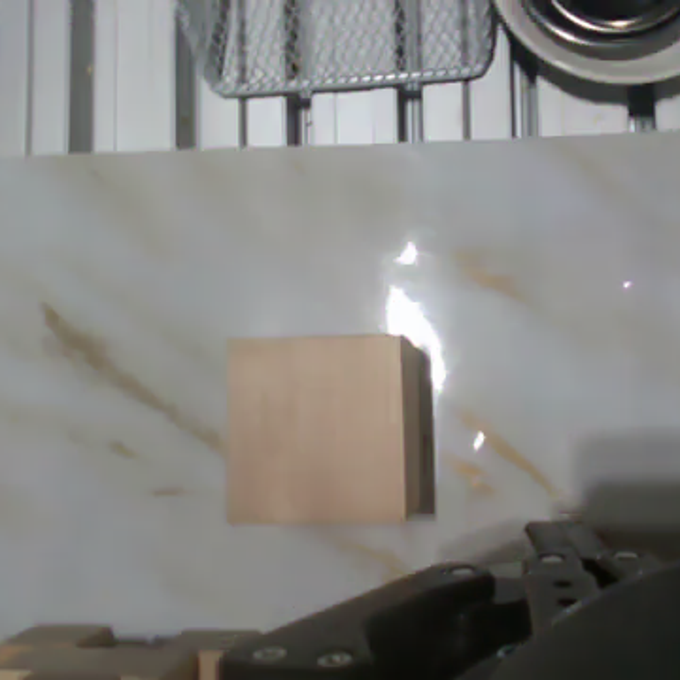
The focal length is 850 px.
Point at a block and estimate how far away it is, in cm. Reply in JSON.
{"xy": [331, 399], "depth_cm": 26.6}
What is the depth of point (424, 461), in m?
0.310
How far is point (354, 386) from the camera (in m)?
0.266
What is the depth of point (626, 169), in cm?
32.5
